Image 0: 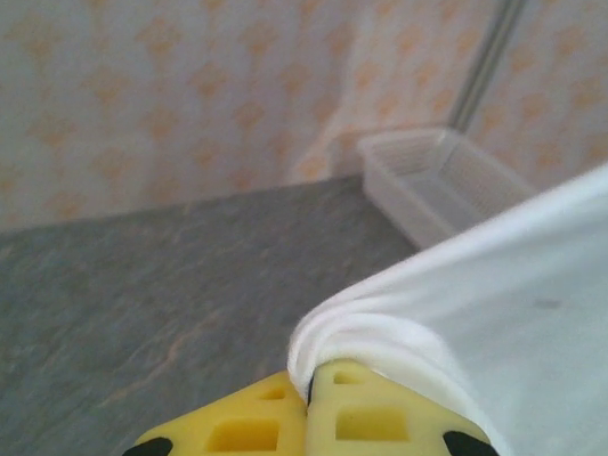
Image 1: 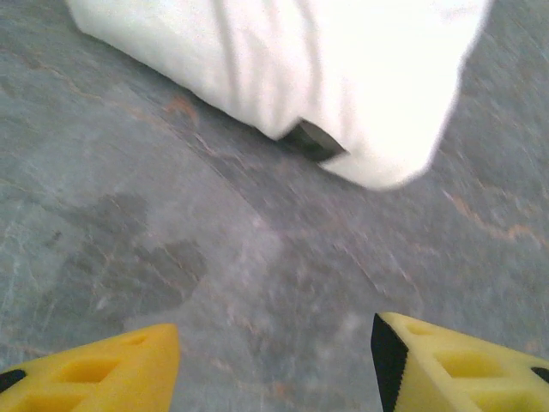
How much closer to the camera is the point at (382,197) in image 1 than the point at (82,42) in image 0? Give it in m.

0.287 metres

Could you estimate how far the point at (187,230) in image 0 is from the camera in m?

about 0.724 metres

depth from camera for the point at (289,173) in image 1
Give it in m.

about 0.218 metres

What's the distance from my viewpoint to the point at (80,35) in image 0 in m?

about 0.530 metres

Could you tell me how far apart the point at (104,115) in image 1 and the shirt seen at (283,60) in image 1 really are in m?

about 0.096 metres

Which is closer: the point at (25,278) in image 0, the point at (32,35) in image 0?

the point at (32,35) in image 0

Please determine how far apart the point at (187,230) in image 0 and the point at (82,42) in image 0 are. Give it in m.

about 0.309 metres

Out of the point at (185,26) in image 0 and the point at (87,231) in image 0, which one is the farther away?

the point at (87,231) in image 0

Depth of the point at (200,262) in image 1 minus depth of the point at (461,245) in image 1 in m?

about -0.091 metres

